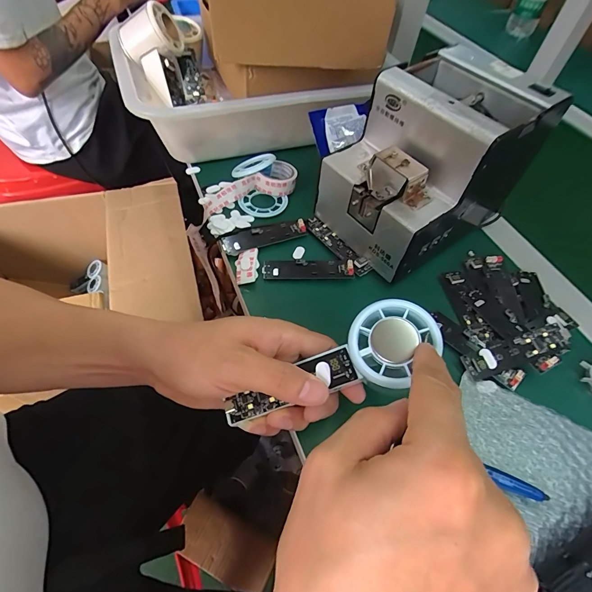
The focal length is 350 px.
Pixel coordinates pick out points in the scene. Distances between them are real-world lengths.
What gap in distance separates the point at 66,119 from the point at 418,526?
1.001m

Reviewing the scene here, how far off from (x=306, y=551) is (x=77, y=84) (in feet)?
3.399

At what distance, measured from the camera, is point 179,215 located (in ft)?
2.713

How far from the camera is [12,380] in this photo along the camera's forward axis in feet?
0.949

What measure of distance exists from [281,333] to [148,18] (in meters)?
0.414

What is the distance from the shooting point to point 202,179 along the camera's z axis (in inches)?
17.24

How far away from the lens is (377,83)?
12.53 inches

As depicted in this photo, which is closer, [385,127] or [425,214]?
[425,214]

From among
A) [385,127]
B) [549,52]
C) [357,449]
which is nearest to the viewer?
[357,449]

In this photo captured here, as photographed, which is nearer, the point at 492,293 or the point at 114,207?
the point at 492,293

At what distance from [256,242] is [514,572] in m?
0.320

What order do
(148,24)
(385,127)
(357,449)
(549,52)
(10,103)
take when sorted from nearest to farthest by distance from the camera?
1. (357,449)
2. (385,127)
3. (148,24)
4. (549,52)
5. (10,103)

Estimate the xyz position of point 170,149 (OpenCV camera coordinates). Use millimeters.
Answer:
(-157, -183, 440)

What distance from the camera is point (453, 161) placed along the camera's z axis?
0.300 metres

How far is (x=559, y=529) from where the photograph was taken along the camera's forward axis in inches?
9.51

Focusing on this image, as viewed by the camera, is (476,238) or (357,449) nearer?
(357,449)

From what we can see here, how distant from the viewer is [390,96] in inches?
12.27

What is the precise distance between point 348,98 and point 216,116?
0.155 meters

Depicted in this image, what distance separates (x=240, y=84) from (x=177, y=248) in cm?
44.6

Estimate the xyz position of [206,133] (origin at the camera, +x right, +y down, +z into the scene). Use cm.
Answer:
(-10.6, -19.3, 41.6)

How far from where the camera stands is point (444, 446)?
0.438 ft

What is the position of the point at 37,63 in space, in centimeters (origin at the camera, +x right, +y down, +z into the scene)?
(-48.5, -43.7, 66.1)

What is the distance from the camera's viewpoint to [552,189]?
76.8 cm
